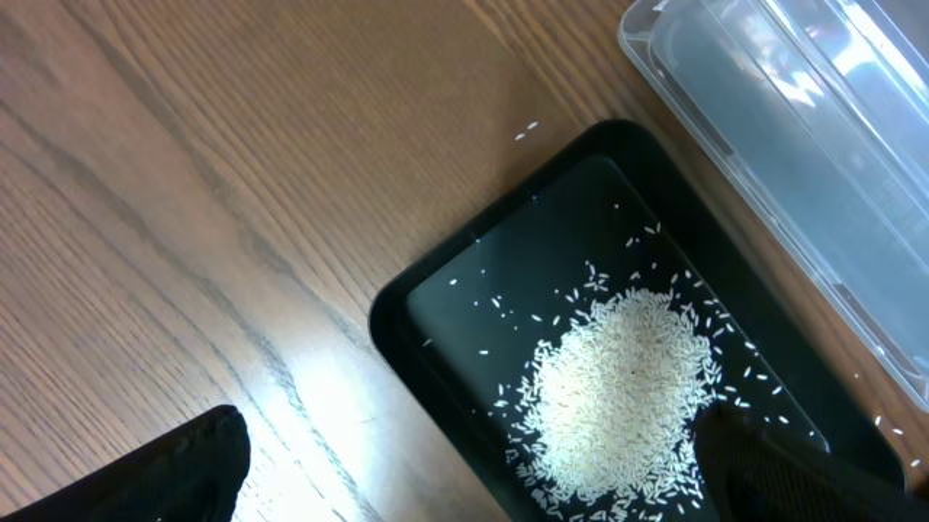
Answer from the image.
In this picture, how far from the camera is the black tray at <607, 189>? (in centimetres) A rough figure will do.
Answer:
29 centimetres.
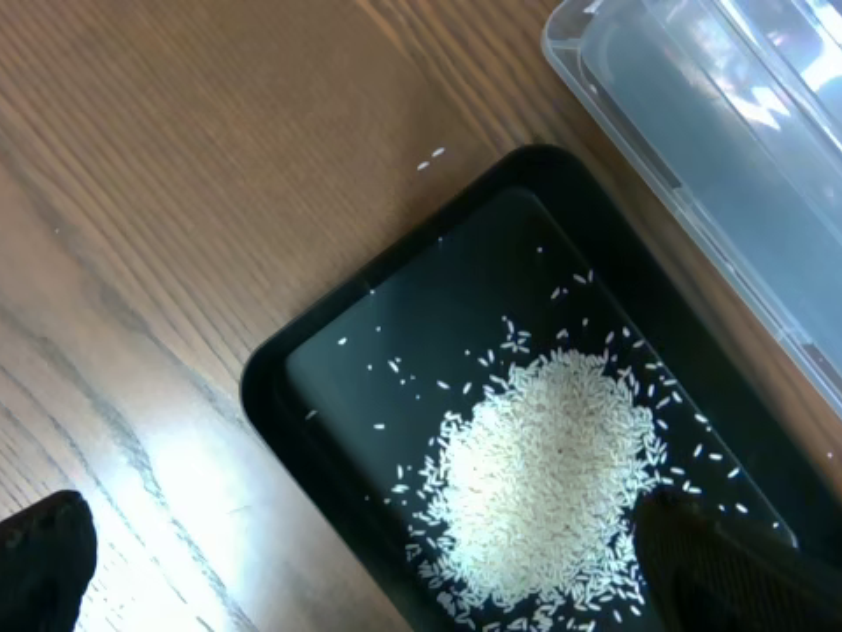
In this picture, how far from the camera is the black tray at <534, 229>? (in centimetres) A rough figure will do.
Answer:
29 centimetres.
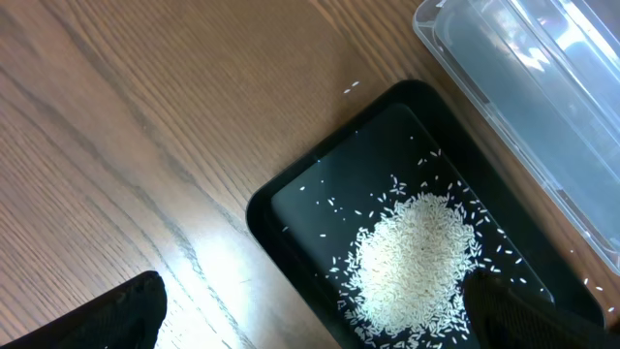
In this picture, how far from the camera is the black tray at <405, 127>? (in centimetres) A rough figure will do.
Answer:
29 centimetres.
